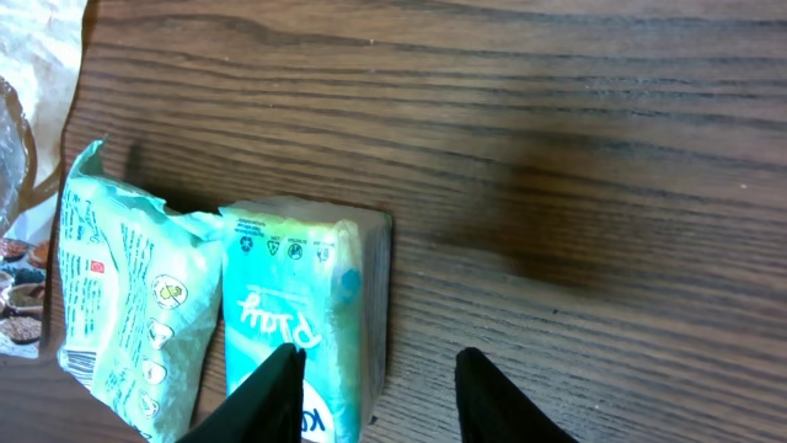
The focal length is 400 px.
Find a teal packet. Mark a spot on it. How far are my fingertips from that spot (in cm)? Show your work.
Where the fingertips would meet: at (389, 366), depth ≈ 9.5 cm
Teal packet: at (308, 250), depth ≈ 11.1 cm
Forward = object depth − fingertip depth = 11.1 − 9.5 = 1.6 cm
Right of the fingertips ≈ -2.3 cm
Down from the fingertips ≈ -2.6 cm
Distance = √(forward² + right² + down²) = √(1.6² + (-2.3)² + (-2.6)²) = 3.8 cm
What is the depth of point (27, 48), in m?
0.17
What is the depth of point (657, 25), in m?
0.10
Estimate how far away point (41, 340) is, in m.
0.22
